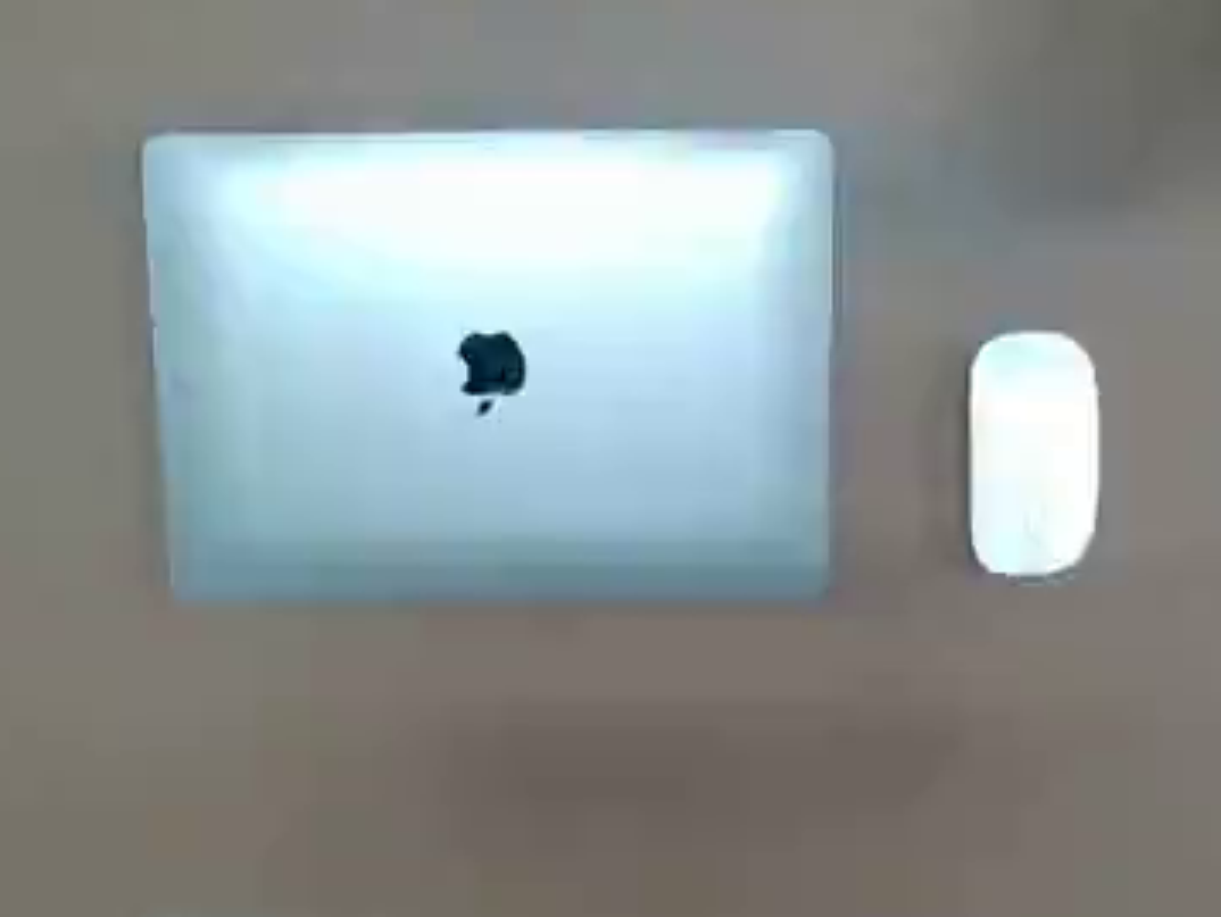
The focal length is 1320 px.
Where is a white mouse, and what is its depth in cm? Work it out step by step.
Pixel: (1035, 393)
Edges: (1035, 332), (1035, 577)
Span in the image = 577 - 332 = 245 px
Physical span ~ 11.3 cm
Depth = focal length * physical span / span in the image = 1320 * 11.3 / 245 = 60.9 cm
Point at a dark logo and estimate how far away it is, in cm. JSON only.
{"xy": [489, 352], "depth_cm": 59.4}
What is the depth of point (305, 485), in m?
0.605
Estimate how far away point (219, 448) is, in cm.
60.2
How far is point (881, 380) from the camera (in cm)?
60.7
